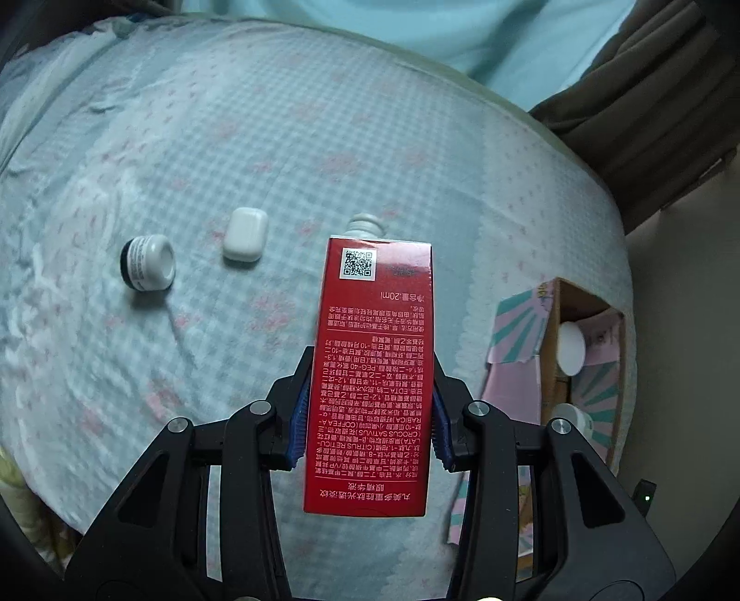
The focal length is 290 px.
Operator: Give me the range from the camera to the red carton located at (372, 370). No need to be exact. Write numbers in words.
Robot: Nine centimetres
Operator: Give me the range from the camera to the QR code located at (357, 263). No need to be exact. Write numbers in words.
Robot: Ten centimetres
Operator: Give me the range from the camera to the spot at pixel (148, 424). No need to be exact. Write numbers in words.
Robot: Nineteen centimetres
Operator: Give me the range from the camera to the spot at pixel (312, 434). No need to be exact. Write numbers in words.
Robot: Eight centimetres
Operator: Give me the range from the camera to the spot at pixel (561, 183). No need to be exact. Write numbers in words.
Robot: Forty-seven centimetres
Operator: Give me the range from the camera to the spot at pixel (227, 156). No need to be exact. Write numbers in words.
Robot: Thirty centimetres
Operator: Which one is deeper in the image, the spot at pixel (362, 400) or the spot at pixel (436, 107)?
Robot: The spot at pixel (436, 107)
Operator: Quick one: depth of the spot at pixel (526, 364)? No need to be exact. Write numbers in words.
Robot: Twenty-five centimetres
